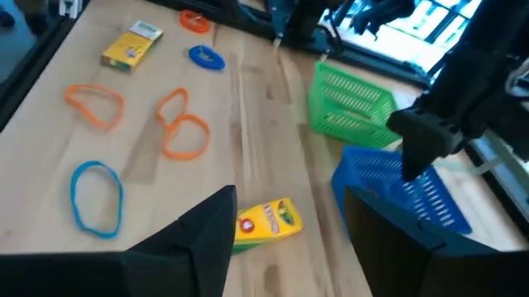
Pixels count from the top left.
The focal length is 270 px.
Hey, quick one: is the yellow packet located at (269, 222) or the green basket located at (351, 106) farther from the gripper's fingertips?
The green basket.
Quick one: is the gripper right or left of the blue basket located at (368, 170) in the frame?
Left.
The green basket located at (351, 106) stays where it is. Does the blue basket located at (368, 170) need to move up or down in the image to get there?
Up.
